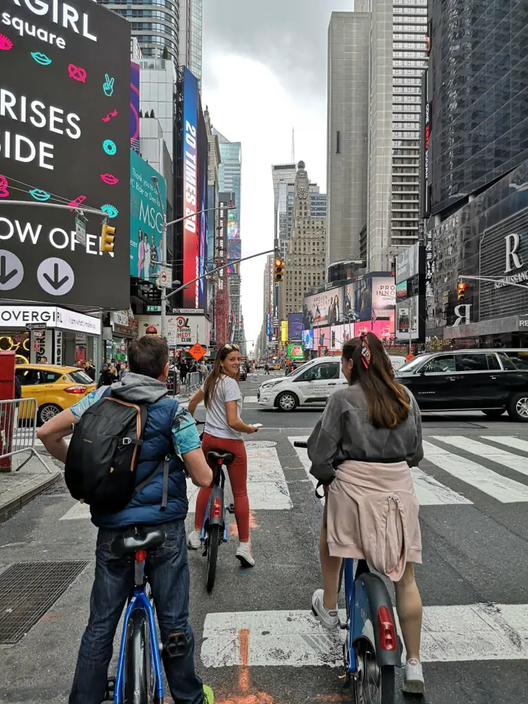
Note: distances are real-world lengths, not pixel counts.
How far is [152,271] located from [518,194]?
36.2m

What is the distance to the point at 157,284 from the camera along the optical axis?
24531 millimetres

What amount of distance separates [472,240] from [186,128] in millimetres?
38540

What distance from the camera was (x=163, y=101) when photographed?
221 feet

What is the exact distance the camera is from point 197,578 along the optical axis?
176 inches

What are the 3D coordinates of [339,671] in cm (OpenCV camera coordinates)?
(44, 184, 312)

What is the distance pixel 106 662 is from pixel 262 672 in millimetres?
1116

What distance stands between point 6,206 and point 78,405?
1159 inches

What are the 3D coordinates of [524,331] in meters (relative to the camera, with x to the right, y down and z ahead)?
(24.29, -1.89, 50.47)

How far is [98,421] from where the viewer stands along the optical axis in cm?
232

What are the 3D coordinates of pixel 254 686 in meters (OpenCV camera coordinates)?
(-0.05, 1.84, 2.98)

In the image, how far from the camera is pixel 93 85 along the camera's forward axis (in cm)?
3152

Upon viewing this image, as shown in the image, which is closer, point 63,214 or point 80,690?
point 80,690

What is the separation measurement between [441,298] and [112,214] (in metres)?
56.1

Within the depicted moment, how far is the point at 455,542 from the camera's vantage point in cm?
522

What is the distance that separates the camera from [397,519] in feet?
8.84

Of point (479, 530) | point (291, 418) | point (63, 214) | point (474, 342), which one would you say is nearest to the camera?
point (479, 530)

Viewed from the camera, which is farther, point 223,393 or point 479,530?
point 479,530

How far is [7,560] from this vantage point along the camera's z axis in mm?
4984

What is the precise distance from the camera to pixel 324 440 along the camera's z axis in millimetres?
2818

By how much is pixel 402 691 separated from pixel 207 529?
6.95ft

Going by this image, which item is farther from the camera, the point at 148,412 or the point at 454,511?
the point at 454,511

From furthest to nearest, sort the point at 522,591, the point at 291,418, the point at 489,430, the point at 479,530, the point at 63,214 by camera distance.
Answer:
the point at 63,214 → the point at 291,418 → the point at 489,430 → the point at 479,530 → the point at 522,591
